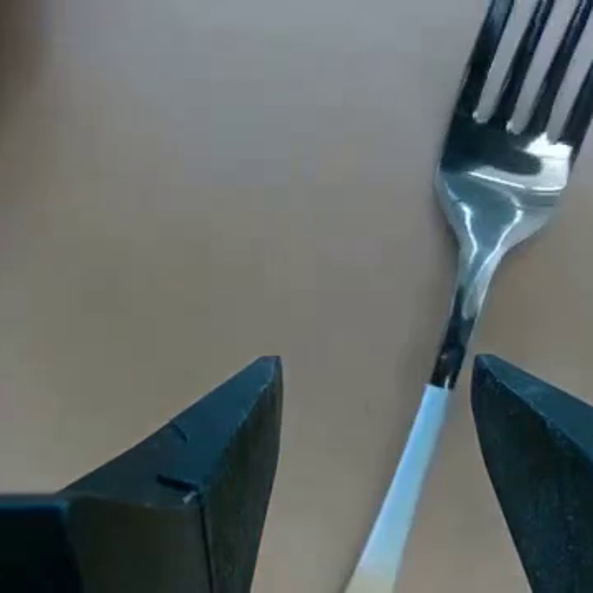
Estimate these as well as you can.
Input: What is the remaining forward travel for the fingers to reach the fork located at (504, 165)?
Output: Estimated 4 cm.
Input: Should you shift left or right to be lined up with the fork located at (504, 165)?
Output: It's right for the fork located at (504, 165).
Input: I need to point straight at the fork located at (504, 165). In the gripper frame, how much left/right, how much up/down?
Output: Move the gripper 3 cm right and 4 cm up.
